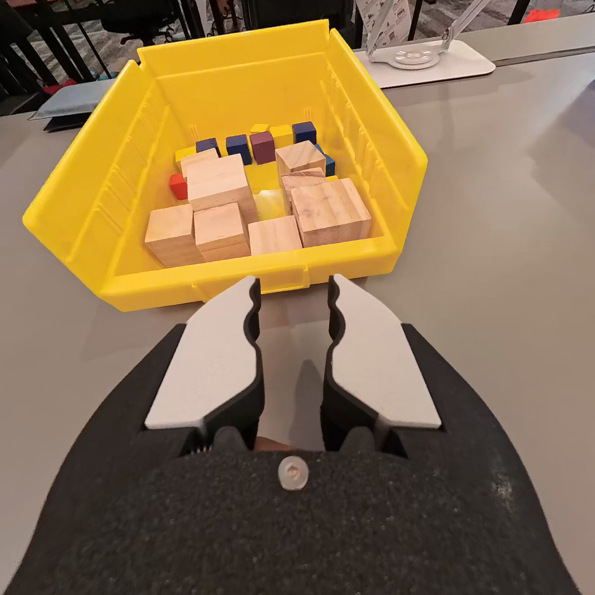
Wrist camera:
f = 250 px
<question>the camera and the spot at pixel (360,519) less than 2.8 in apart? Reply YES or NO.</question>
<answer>YES</answer>
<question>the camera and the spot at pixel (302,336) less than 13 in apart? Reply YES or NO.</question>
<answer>YES</answer>
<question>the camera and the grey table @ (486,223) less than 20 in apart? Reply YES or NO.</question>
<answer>YES</answer>
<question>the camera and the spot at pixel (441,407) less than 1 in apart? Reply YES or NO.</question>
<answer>NO</answer>
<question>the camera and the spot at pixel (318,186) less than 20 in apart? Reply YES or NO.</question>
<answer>YES</answer>
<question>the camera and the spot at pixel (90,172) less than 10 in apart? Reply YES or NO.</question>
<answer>YES</answer>
